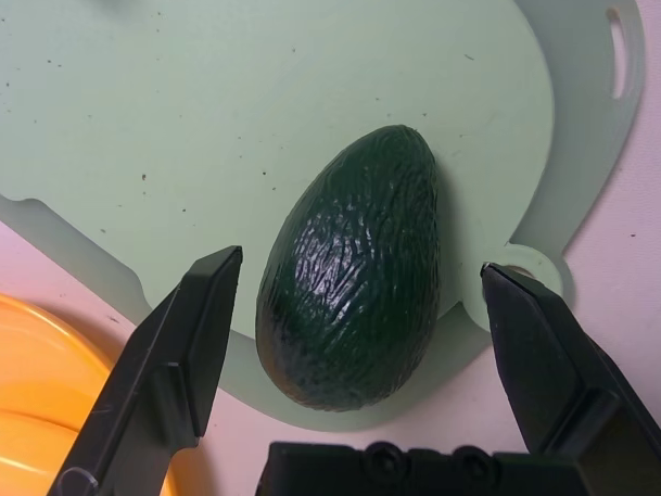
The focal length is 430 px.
Which is further off, the spot at pixel 255,264 or the avocado at 351,268? Answer in a sentence.
When the spot at pixel 255,264 and the avocado at 351,268 are compared by camera distance, the farther is the spot at pixel 255,264.

I'm checking: the spot at pixel 292,342 further than 9 cm from the camera?
Yep

Please determine whether the spot at pixel 46,256 is closer to the camera than the spot at pixel 430,51.
Nope

How far is the spot at pixel 47,58 from me, looking through this camera (centimetres)? Answer in a sentence.
From where the picture was taken, the spot at pixel 47,58 is about 20.1 cm away.

Could you tell me how far apart the spot at pixel 430,51 and the avocado at 351,268 really are (centimetres)? Answer in a sentence.
The 3D distance between the spot at pixel 430,51 and the avocado at 351,268 comes to 9.1 cm.

Assess if the spot at pixel 386,377 is at a larger distance from the camera than the spot at pixel 414,102.
Nope

What's the straight distance from the spot at pixel 255,264 over to the spot at pixel 292,342 (centimetres)? Answer in a sentence.
Measured point to point, the spot at pixel 255,264 and the spot at pixel 292,342 are 7.0 cm apart.

Taking depth into account, what's the distance between the spot at pixel 386,377 and the spot at pixel 47,58 (centimetres)? Answer in a sentence.
The Euclidean distance from the spot at pixel 386,377 to the spot at pixel 47,58 measures 21.3 cm.

